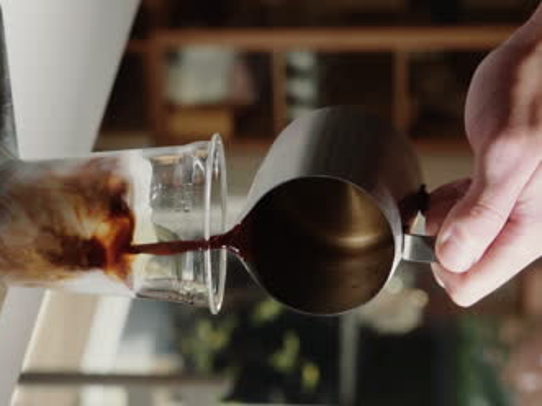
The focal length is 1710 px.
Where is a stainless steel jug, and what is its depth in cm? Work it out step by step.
Location: (343, 207)
Opposite edges: (339, 311), (346, 107)
Apparent size = √((346 - 339)² + (311 - 107)²) = 204 px
Real size ≈ 9.5 cm
Depth = focal length × real size / apparent size = 1710 × 9.5 / 204 = 79.6 cm
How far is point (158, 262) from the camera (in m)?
0.784
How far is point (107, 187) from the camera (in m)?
0.788
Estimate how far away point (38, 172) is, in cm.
80.3
